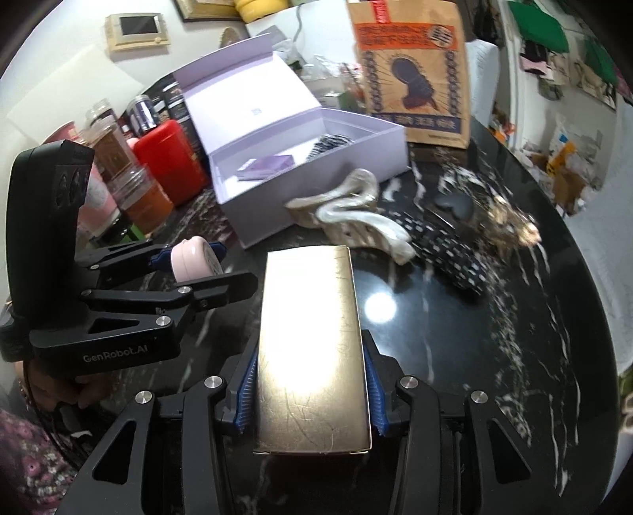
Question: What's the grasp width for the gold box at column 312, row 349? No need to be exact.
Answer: 4cm.

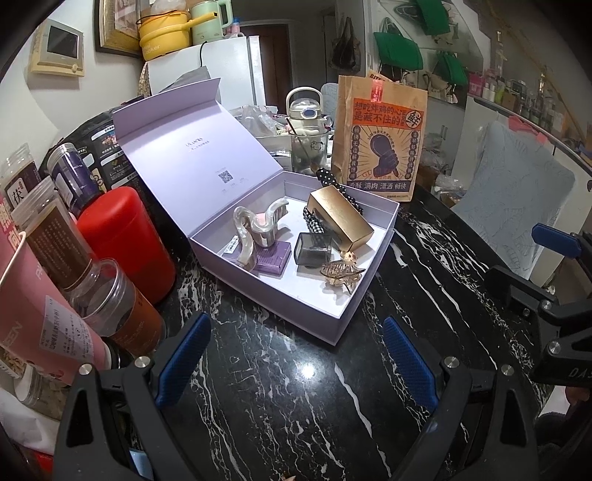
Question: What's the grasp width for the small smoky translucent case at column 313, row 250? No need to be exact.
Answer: 5cm.

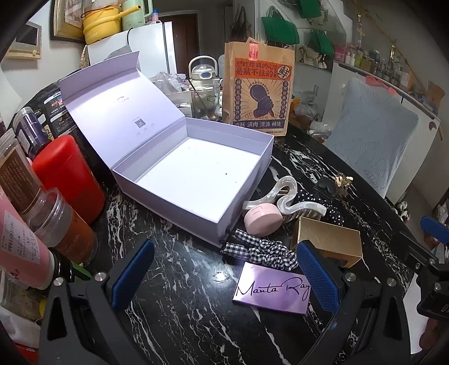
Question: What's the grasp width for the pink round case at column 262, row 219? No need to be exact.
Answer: 5cm.

